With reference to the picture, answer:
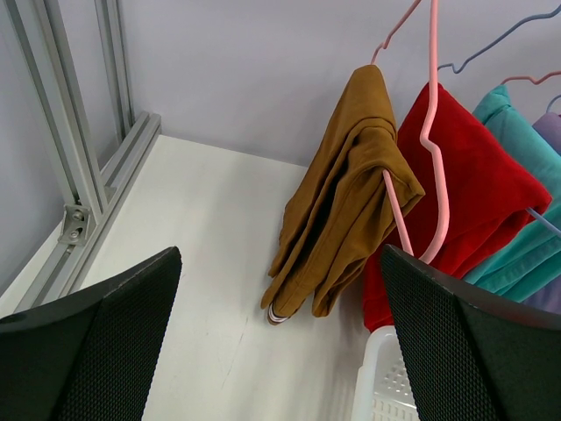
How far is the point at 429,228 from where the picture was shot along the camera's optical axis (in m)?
0.357

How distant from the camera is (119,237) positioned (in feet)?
1.749

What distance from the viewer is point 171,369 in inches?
16.41

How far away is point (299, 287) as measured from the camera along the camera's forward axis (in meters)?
0.391

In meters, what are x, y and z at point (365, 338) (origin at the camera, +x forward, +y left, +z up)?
(0.497, -0.120, -0.182)

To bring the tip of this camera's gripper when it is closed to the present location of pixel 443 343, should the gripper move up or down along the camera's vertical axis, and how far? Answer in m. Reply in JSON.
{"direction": "down", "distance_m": 0.019}

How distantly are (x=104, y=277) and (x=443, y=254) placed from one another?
0.438 m

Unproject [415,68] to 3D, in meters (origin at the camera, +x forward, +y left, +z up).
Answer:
(0.604, -0.234, 0.256)

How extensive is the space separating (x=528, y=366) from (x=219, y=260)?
0.504 metres

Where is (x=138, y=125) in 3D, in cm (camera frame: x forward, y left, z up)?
(68.0, 28.8, 17.4)

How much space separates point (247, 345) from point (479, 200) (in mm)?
330

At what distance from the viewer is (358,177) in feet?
0.879

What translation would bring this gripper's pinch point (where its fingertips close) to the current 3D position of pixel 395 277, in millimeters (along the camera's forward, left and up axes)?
(-15, -46, -8)

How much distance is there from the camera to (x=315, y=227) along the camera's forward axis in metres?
0.367

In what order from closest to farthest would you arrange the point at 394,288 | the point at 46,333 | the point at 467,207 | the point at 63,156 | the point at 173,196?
the point at 46,333 → the point at 394,288 → the point at 467,207 → the point at 63,156 → the point at 173,196

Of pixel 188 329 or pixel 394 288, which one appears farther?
pixel 188 329

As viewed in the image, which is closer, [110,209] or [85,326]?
[85,326]

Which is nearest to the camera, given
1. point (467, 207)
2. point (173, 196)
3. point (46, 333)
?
point (46, 333)

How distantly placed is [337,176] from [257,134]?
434mm

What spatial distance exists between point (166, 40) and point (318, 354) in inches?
22.87

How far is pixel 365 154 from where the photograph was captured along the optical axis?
274mm

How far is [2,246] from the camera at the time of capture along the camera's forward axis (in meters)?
0.428

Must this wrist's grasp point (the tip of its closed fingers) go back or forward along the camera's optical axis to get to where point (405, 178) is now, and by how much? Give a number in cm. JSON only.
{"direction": "forward", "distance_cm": 9.2}

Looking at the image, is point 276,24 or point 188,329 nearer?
point 188,329

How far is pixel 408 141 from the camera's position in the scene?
46.7cm

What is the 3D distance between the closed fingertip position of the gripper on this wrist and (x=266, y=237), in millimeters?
445
